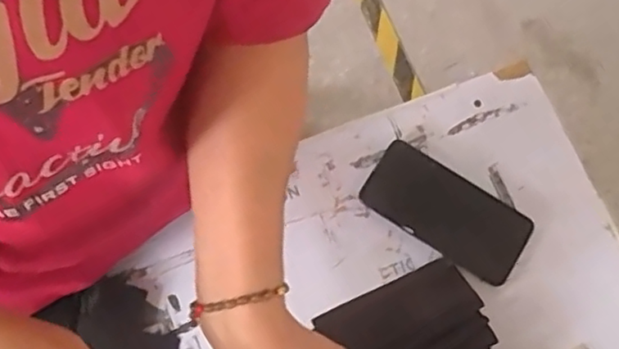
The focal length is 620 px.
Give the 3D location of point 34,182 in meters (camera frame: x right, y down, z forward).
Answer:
(-0.145, 0.004, 0.325)

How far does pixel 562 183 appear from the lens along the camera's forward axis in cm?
64.1

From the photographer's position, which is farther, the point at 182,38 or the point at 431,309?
the point at 431,309

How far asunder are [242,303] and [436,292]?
28.7cm

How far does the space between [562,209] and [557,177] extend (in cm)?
3.4

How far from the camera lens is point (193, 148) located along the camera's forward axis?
400mm

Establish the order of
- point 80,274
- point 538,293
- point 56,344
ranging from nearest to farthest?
point 56,344, point 80,274, point 538,293

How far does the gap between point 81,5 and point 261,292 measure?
0.672ft

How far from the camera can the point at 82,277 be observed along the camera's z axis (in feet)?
1.85

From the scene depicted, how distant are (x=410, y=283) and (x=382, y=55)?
40.34 inches

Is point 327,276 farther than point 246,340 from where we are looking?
Yes

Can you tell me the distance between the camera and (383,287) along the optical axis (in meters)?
0.63

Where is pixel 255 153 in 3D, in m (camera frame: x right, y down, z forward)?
(-0.034, -0.013, 0.387)

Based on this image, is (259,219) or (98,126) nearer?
(98,126)

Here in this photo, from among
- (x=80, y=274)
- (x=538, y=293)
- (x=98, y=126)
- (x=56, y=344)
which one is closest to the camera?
(x=98, y=126)

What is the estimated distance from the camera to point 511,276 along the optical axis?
60.6 centimetres

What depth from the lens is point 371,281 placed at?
24.21 inches

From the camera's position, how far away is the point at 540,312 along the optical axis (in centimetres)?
60.2

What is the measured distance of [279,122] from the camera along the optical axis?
391mm

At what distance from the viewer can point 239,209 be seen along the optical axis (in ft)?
1.27

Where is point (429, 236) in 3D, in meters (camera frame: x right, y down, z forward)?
(0.120, 0.062, 0.616)

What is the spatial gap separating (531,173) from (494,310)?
0.15 metres

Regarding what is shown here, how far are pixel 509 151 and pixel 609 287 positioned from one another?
16.6 centimetres
